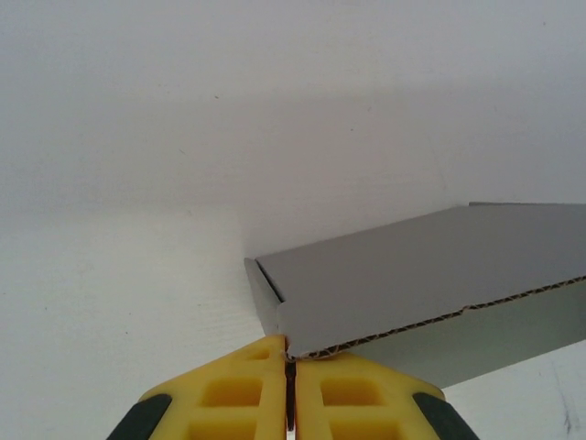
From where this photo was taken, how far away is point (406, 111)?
23.3 centimeters
